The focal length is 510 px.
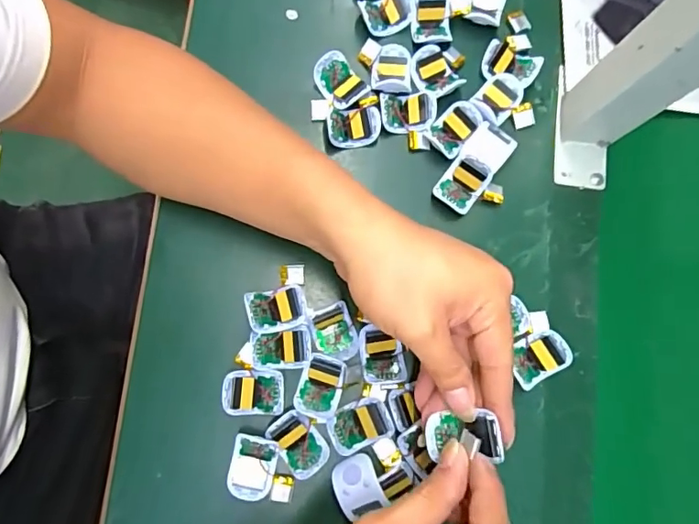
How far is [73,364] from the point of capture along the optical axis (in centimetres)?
47.4

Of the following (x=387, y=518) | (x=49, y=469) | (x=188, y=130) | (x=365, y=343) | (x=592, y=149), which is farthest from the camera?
(x=49, y=469)

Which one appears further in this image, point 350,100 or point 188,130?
point 350,100

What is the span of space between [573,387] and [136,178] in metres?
0.344

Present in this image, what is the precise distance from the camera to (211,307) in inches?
15.62

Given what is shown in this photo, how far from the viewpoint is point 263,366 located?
1.165 feet

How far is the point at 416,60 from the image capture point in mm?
402

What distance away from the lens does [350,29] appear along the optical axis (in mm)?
424

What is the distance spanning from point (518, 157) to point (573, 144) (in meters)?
0.040

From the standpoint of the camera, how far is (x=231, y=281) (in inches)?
15.57

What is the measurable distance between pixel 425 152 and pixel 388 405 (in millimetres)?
192

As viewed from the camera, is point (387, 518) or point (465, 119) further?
point (465, 119)

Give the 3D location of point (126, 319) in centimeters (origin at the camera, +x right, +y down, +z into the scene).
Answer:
(-22.2, 5.7, 49.5)

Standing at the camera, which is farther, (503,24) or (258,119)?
(503,24)

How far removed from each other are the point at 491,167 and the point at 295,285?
0.168 metres

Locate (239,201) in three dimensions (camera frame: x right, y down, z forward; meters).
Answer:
(-0.070, -0.038, 0.322)

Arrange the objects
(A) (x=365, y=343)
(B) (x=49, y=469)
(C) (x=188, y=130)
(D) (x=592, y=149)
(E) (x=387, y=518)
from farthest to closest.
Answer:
(B) (x=49, y=469)
(D) (x=592, y=149)
(A) (x=365, y=343)
(C) (x=188, y=130)
(E) (x=387, y=518)

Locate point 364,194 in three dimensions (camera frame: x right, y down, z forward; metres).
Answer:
(0.008, -0.039, 0.298)

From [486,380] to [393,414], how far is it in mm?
83

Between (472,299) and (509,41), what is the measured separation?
0.806ft

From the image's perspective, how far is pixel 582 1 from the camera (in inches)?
16.78

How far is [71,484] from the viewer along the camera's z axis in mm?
487

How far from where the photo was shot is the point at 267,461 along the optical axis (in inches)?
13.78
